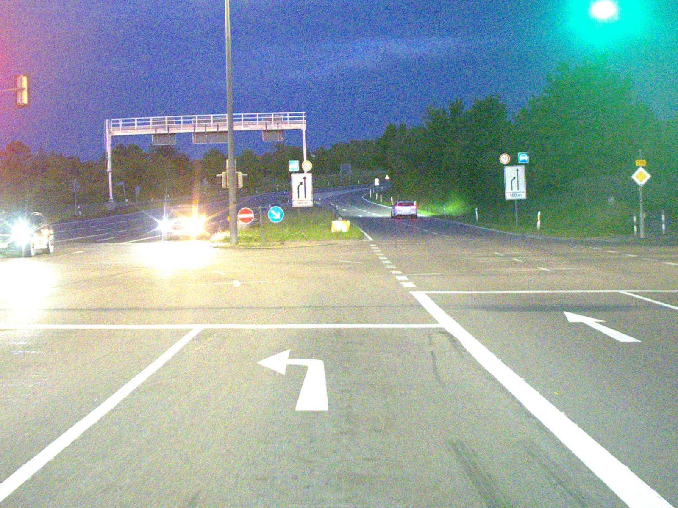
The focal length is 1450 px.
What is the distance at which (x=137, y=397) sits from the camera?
1234cm

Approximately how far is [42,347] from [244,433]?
24.0 feet

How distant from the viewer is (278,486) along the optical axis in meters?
8.46

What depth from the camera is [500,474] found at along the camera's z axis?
29.0 ft

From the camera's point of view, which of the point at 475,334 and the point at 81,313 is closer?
the point at 475,334

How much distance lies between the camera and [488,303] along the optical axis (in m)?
24.2

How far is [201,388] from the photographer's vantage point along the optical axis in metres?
13.0

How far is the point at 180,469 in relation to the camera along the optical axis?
29.1 feet

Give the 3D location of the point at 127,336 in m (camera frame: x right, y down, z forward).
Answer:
(-2.73, 1.06, 18.70)

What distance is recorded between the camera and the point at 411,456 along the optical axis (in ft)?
30.8

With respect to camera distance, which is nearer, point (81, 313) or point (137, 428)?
point (137, 428)

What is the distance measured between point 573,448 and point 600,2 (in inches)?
840

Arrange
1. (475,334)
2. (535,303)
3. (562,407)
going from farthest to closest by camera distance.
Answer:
1. (535,303)
2. (475,334)
3. (562,407)

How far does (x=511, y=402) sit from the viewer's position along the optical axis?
39.2ft

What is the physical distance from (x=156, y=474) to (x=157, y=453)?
0.67 meters

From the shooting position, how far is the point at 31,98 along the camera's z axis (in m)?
57.2

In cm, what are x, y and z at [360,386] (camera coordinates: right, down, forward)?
(19, 119, 1312)

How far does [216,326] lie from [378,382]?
6594mm

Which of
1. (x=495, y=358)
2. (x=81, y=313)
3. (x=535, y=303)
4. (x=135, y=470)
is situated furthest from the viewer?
(x=535, y=303)

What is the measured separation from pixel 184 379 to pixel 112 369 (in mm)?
1116

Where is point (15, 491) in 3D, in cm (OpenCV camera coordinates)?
(-183, 134, 819)

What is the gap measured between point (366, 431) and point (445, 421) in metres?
0.79

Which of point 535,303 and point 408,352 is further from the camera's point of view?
point 535,303
